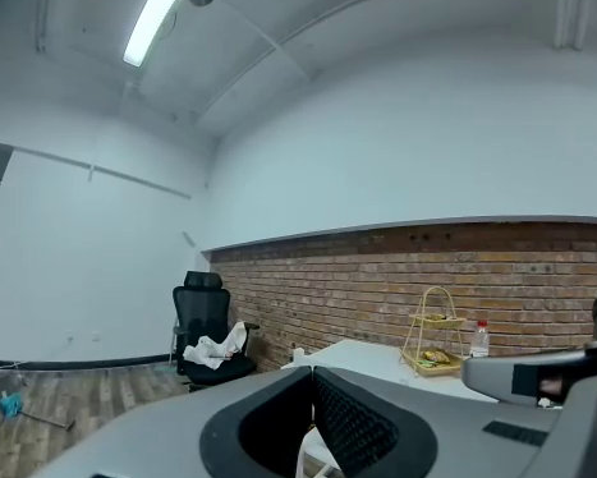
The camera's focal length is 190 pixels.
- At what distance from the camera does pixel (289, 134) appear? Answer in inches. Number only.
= 64.9
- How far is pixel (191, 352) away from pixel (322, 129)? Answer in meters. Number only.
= 1.924
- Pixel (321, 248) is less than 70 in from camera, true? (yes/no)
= Yes.
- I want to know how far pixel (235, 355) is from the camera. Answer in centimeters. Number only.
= 134.0
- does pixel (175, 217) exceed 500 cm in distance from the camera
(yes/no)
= No.
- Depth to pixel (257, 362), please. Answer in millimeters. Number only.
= 1483
